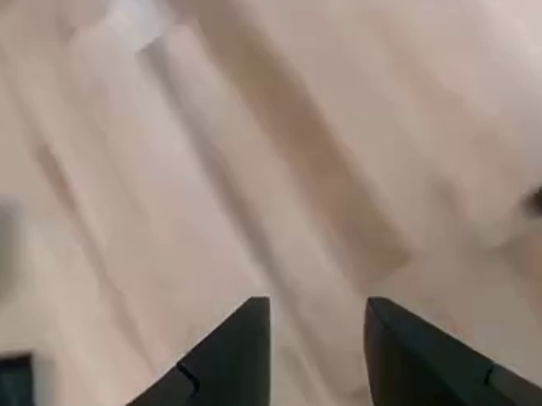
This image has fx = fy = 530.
* **depth of the surface at column 344, row 18:** 375 millimetres
* **depth to the surface at column 225, row 84:** 378 millimetres
* **the surface at column 200, row 95 depth estimate:** 379 millimetres
* **estimated depth of the surface at column 215, row 12:** 392 millimetres
* **the surface at column 225, row 84 / the surface at column 200, row 95 distance:** 19 millimetres
* **the surface at column 248, row 69 camera range:** 378 millimetres
